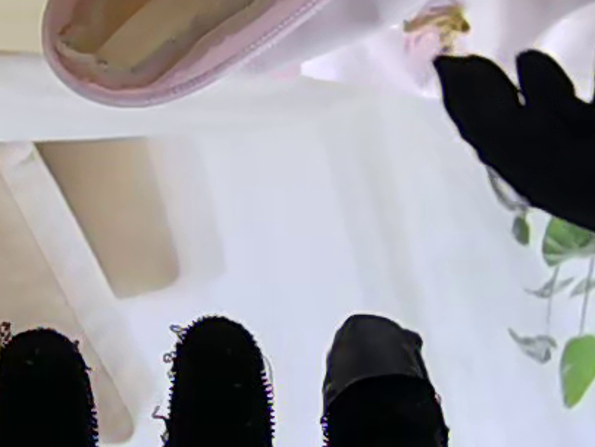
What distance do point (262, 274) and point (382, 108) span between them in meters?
0.261

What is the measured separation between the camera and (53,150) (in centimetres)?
55.6

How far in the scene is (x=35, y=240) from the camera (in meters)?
0.521

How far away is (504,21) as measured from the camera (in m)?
0.370

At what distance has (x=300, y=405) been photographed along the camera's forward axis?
0.656 m

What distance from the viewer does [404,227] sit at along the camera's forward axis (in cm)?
81.2

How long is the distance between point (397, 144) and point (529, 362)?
13.06 inches

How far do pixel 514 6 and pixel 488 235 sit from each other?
613mm

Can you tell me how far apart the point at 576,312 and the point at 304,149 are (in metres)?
0.535

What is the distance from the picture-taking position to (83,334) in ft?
1.720

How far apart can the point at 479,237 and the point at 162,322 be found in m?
0.472

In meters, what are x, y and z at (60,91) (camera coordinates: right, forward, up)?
(-0.167, 0.556, 0.092)

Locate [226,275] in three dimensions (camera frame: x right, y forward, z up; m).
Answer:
(-0.057, 0.634, -0.042)

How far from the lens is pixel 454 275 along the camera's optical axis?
0.872 metres

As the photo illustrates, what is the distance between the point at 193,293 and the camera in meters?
0.607

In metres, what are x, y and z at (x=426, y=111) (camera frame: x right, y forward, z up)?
(0.137, 0.892, 0.121)

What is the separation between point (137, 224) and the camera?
0.588m
